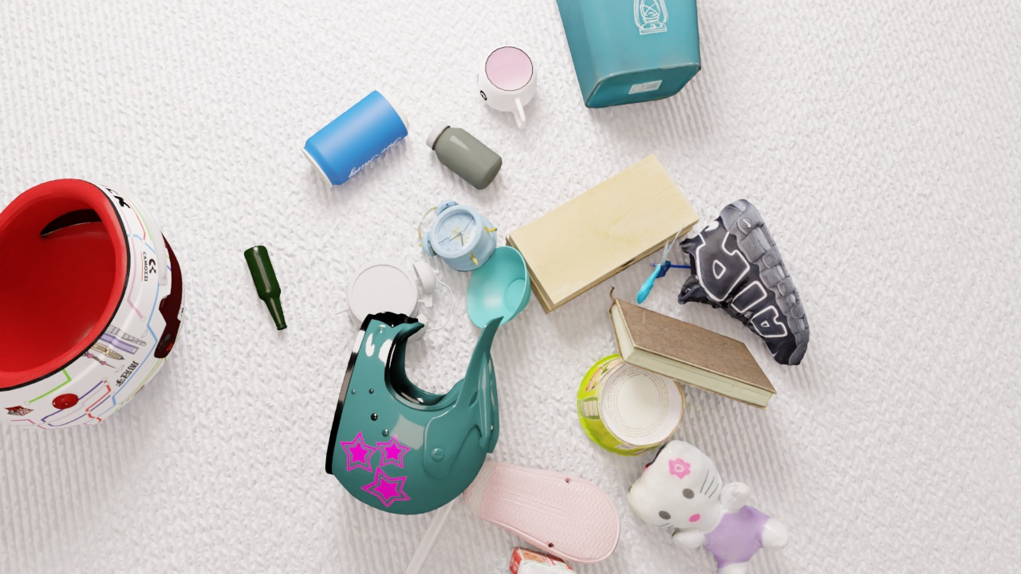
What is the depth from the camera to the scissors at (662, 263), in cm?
103.8
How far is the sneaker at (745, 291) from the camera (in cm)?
104.8
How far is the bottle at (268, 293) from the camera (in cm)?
103.5
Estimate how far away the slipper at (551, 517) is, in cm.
99.7
